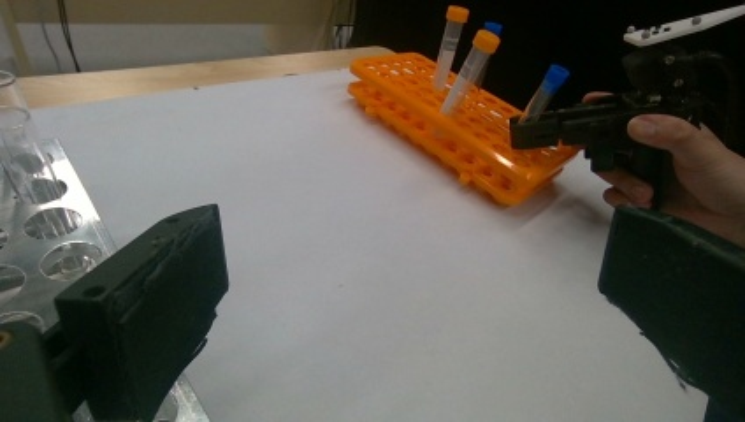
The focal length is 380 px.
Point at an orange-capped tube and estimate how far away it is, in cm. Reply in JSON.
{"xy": [485, 39], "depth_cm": 32.3}
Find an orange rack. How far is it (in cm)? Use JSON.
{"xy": [464, 138], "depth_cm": 36.1}
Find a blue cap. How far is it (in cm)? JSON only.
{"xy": [557, 74], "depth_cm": 31.6}
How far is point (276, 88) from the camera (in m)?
0.443
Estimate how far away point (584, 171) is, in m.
0.463
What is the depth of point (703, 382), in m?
0.068
